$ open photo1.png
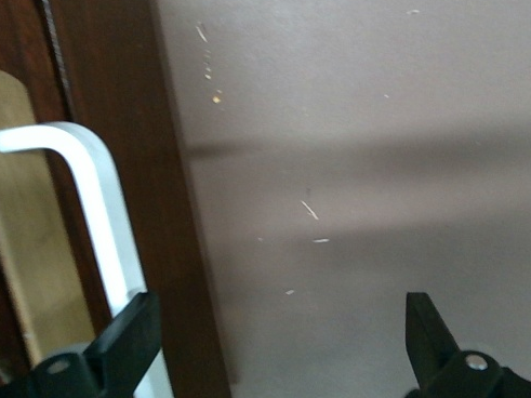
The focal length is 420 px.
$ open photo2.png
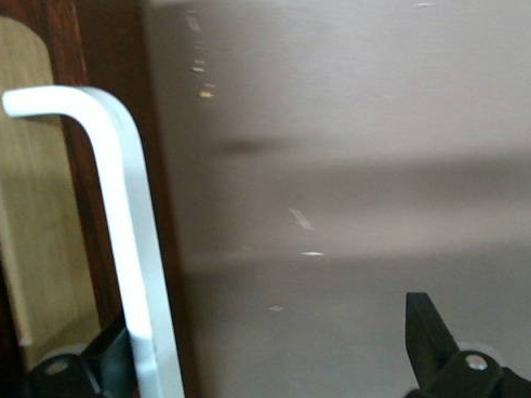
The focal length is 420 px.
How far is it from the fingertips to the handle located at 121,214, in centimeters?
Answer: 7.6
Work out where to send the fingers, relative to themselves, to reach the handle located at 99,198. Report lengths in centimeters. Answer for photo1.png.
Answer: left by 6.1, up by 4.6, back by 2.0
